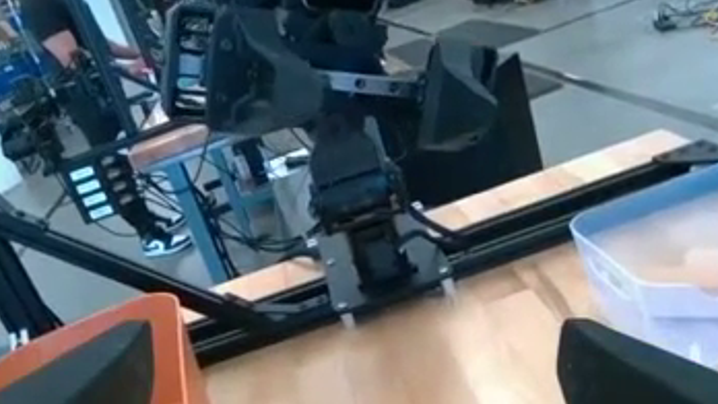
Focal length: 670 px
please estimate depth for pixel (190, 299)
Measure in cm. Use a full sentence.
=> The z-distance from the camera to pixel (190, 299) is 65.6 cm.
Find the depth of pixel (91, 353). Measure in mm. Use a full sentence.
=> In camera coordinates, pixel (91, 353) has a depth of 86 mm.
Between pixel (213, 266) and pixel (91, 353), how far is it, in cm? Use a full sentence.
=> Going straight from pixel (91, 353) to pixel (213, 266) covers 211.1 cm.
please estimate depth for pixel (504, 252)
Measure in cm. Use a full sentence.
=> Pixel (504, 252) sits 69.2 cm from the camera.
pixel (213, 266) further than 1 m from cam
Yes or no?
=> yes
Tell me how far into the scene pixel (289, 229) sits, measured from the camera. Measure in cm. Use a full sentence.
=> The distance from the camera to pixel (289, 229) is 276.2 cm.
